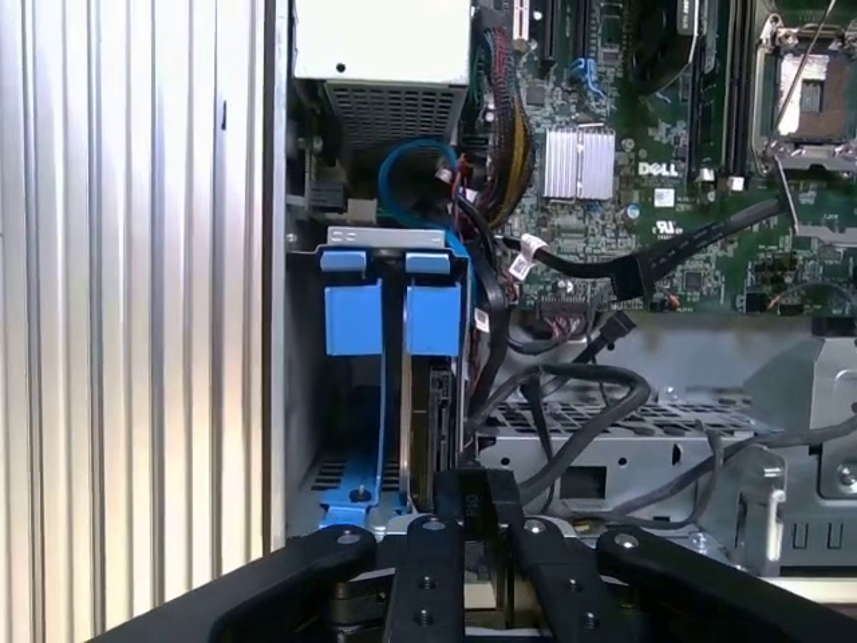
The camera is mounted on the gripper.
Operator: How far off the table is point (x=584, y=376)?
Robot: 2.7 cm
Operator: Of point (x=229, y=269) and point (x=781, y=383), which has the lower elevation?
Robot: Point (x=229, y=269)
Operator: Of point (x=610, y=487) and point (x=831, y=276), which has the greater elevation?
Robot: Point (x=610, y=487)
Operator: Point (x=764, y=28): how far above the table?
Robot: 2.0 cm
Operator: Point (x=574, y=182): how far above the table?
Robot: 2.5 cm
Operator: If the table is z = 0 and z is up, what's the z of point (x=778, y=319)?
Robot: 0.0 cm
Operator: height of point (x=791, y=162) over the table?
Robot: 2.7 cm
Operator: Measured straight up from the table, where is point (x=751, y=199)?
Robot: 1.7 cm
